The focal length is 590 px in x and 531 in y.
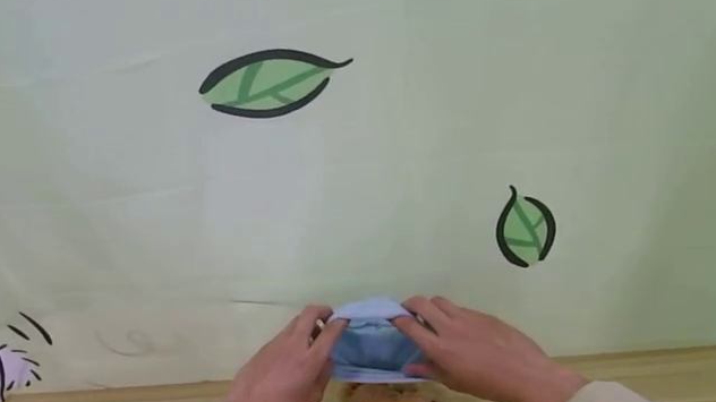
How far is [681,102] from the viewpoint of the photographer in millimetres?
637

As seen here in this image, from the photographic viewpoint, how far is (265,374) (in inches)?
20.54

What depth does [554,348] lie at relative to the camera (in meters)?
0.803

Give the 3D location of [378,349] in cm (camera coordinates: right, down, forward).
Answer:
(2.3, 18.6, 65.9)

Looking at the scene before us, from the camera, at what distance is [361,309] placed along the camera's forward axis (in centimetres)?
58.4

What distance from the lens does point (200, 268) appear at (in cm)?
65.5

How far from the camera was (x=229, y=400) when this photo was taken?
505 millimetres

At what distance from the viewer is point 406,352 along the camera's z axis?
665mm

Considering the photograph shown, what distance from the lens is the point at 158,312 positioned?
685mm

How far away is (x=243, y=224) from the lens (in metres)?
0.636

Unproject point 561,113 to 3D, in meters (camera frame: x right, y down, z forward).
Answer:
(0.187, -0.088, 0.629)
